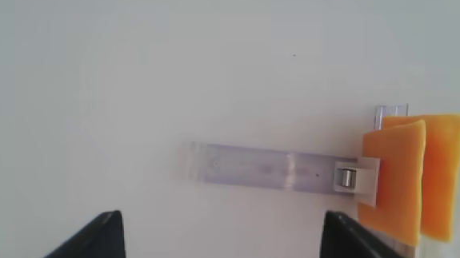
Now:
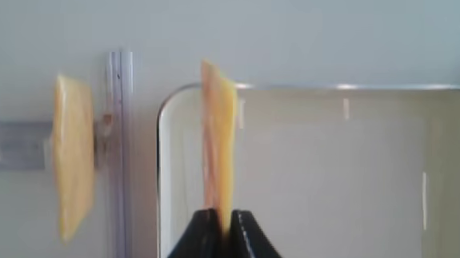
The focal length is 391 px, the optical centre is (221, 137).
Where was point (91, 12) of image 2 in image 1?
[368, 74]
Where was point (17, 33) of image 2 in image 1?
[313, 86]
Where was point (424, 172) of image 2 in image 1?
out of view
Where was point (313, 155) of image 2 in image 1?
out of view
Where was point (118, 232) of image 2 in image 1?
hidden
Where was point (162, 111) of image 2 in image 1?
hidden
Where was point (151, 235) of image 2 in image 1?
out of view
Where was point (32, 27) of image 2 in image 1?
[324, 82]
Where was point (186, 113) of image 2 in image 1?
hidden
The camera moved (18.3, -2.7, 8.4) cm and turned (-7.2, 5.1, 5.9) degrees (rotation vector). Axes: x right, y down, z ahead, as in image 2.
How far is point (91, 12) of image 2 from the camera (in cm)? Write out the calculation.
In image 1: (368, 74)
Lens distortion: small
Corrected for the turn = (368, 74) rotated by (7.2, -5.1, -5.9) degrees = (324, 12)
Disparity in x = 324 - 91 = 233 px
Pixels from centre = 324 - 221 = 103 px
Depth = (focal length · move right - pixels from centre · move ahead) / disparity = (391 · 18.3 - 103 · 8.4) / 233 = (7155.3 - 865.2) / 233 = 6290.1 / 233 = 27.0 cm
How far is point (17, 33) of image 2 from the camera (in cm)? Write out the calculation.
In image 1: (313, 86)
Lens distortion: small
Corrected for the turn = (313, 86) rotated by (7.2, -5.1, -5.9) degrees = (271, 29)
Disparity in x = 271 - 17 = 254 px
Pixels from centre = 271 - 221 = 50 px
Depth = (focal length · move right - pixels from centre · move ahead) / disparity = (391 · 18.3 - 50 · 8.4) / 254 = (7155.3 - 420) / 254 = 6735.3 / 254 = 26.5 cm
